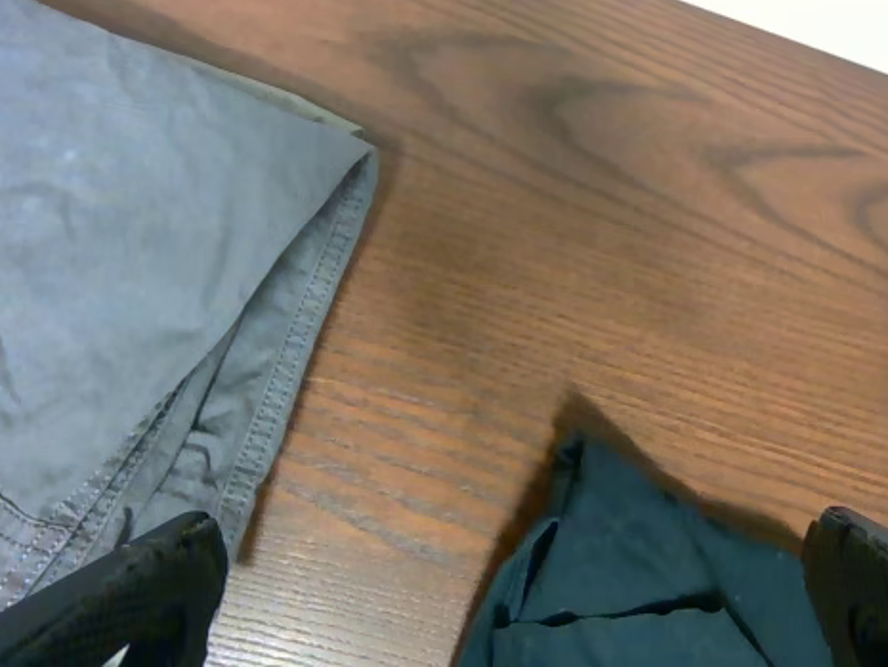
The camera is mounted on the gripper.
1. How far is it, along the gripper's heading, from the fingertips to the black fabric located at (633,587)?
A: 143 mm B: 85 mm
A
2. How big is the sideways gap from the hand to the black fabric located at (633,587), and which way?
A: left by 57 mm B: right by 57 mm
B
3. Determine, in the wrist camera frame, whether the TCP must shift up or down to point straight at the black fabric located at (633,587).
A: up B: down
B
